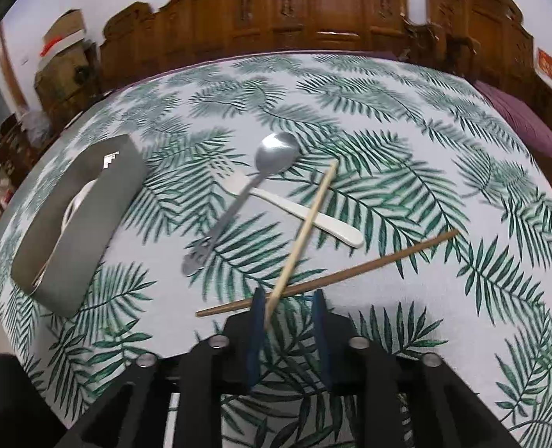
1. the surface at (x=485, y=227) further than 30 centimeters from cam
no
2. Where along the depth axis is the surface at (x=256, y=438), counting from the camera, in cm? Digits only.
9.6
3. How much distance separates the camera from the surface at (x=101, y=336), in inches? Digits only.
5.6
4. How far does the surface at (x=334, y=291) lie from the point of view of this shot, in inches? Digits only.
5.8
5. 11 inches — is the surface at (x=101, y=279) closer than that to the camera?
yes
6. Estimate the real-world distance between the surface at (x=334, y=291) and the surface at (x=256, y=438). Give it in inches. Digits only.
4.2
